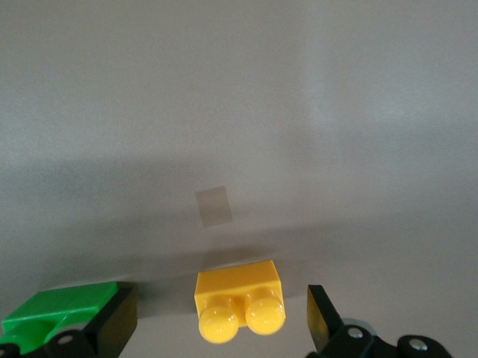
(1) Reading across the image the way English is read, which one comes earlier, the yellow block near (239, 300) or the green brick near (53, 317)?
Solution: the green brick
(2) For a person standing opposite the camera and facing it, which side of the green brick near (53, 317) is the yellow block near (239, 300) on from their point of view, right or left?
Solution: left
